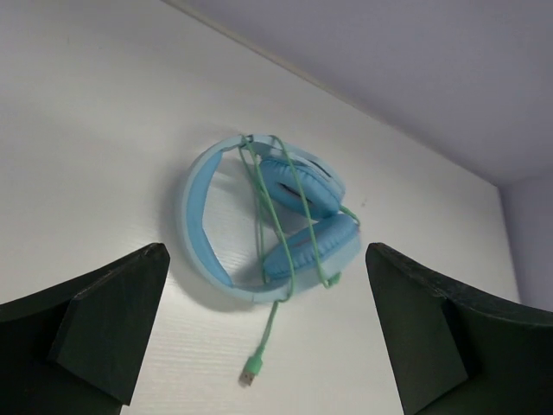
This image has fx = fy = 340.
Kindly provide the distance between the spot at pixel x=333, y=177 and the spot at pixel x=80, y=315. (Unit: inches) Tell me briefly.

13 in or so.

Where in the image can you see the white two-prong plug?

I'd need a view that shows the white two-prong plug, and this one doesn't.

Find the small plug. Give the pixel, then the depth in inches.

x=250, y=378, 14 in

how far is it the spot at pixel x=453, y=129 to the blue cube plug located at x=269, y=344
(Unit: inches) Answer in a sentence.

I don't see the blue cube plug anywhere in the frame.

